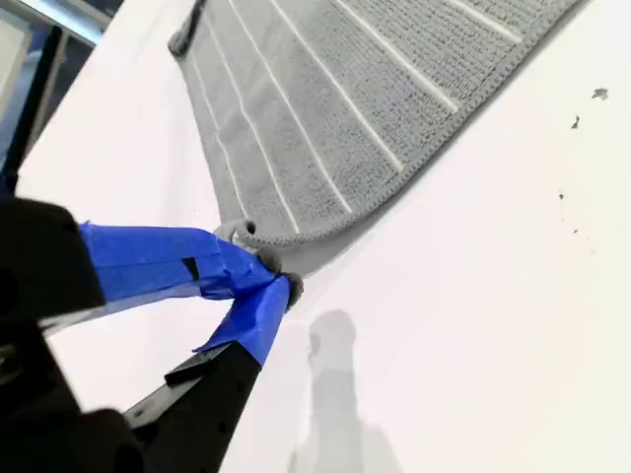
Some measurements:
From where the picture was taken, pixel (219, 60) is about 33 cm away.
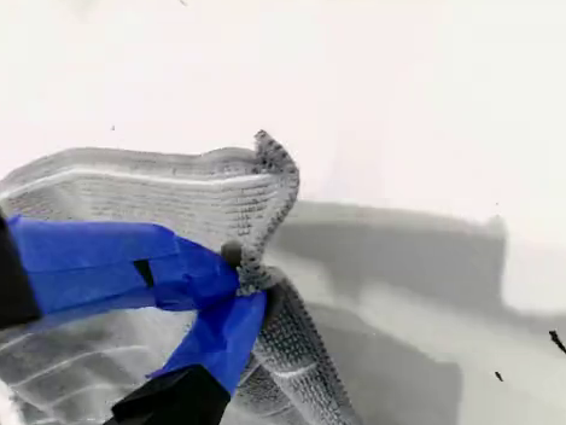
From where the picture was taken, pixel (375, 320) is about 20 cm away.
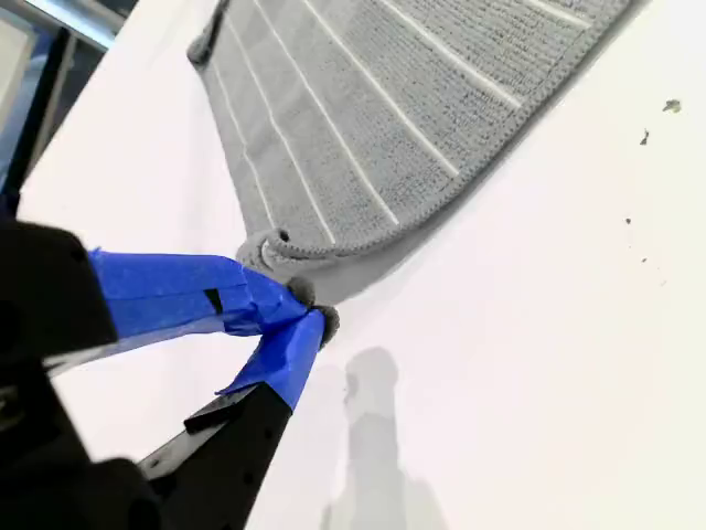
From where the picture was taken, pixel (658, 138) is about 12 cm away.
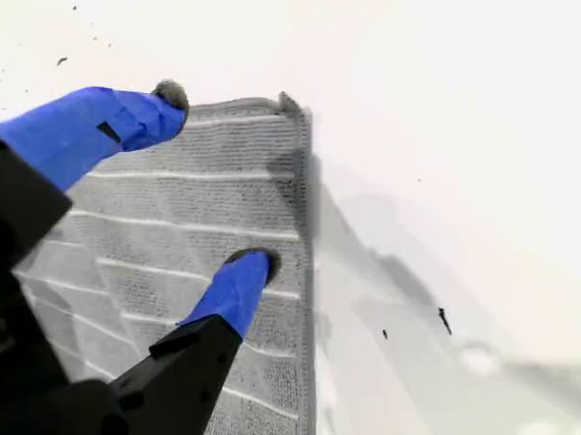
From where the picture was taken, pixel (557, 423) is about 12 cm away.
